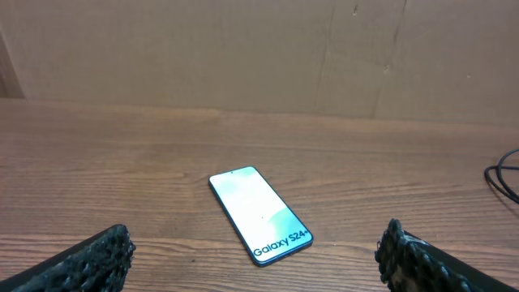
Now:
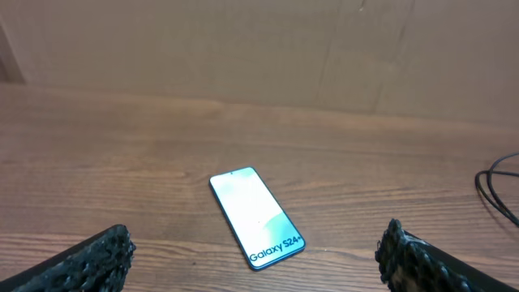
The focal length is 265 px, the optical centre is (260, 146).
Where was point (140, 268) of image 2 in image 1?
[134, 266]
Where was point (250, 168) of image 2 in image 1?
[251, 167]
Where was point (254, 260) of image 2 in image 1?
[258, 255]
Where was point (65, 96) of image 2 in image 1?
[63, 108]
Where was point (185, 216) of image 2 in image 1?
[183, 214]
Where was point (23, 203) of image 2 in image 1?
[10, 205]
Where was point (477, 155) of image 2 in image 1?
[482, 152]
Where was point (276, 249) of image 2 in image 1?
[281, 243]
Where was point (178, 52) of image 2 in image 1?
[176, 61]
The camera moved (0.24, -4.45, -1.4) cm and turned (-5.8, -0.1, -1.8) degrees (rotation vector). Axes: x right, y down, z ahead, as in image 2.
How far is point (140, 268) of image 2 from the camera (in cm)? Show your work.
In image 1: (134, 266)
Lens distortion: small
With the camera's turn undone = (134, 266) rotated by (5.8, 0.1, 1.8) degrees = (136, 231)
Disparity in y = 231 − 268 = -37 px
Pixels from centre = 231 − 146 = 85 px
Depth = (focal length × move down − pixels from centre × move ahead) / disparity = (265 × (-4.45) − 85 × (-1.4)) / (-37) = (-1179.25 − (-119)) / (-37) = -1060.25 / (-37) = 28.7 cm
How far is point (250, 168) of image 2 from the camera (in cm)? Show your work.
In image 1: (251, 167)
Lens distortion: small
With the camera's turn undone = (251, 167) rotated by (5.8, 0.1, 1.8) degrees = (251, 140)
Disparity in y = 140 − 168 = -28 px
Pixels from centre = 140 − 146 = -6 px
Depth = (focal length × move down − pixels from centre × move ahead) / disparity = (265 × (-4.45) − (-6) × (-1.4)) / (-28) = (-1179.25 − 8.4) / (-28) = -1187.65 / (-28) = 42.4 cm
